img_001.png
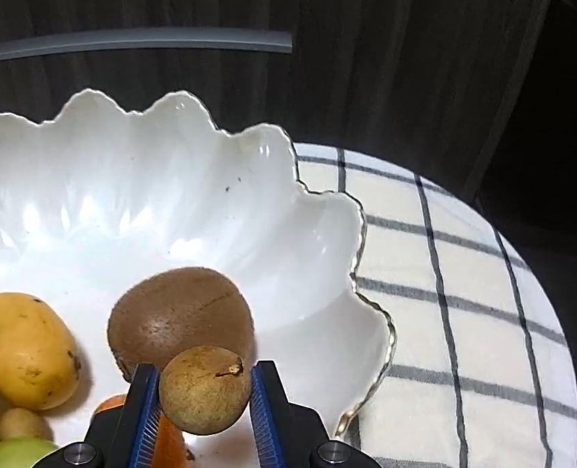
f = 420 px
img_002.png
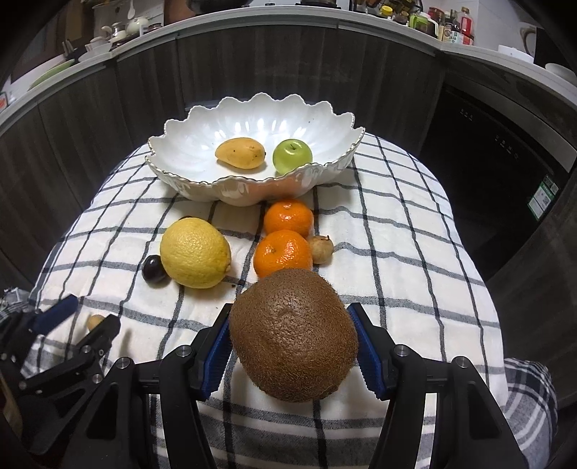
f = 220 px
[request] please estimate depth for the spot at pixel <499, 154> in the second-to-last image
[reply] The camera is 27.7 in from the spot at pixel <499, 154> in the second-to-last image.
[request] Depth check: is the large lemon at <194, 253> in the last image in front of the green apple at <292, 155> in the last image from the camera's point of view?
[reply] Yes.
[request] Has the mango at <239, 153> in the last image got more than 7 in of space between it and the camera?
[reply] Yes.
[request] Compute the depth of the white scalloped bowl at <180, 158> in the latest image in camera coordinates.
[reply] Somewhere near 10.7 in.
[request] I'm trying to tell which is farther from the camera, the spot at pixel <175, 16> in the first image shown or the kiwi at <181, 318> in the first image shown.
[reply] The spot at pixel <175, 16> in the first image shown, by depth.
